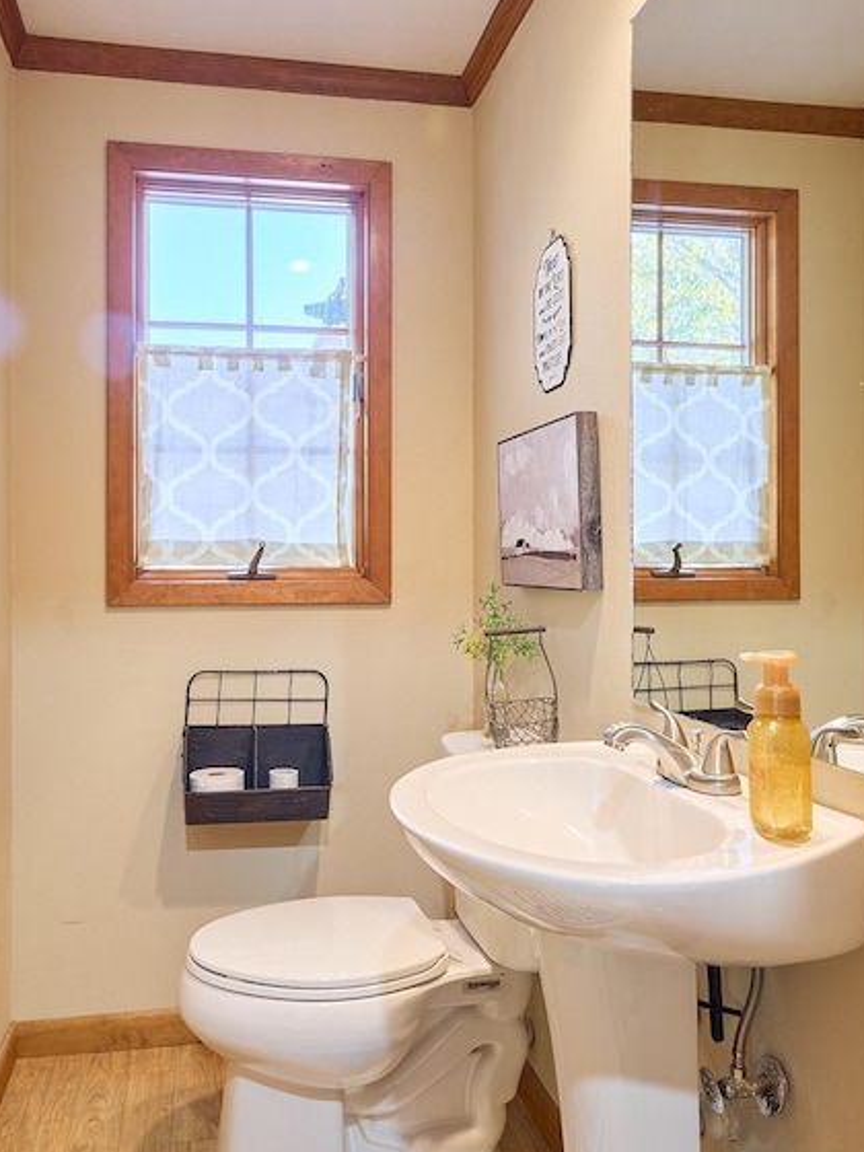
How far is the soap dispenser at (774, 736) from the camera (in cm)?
104.3
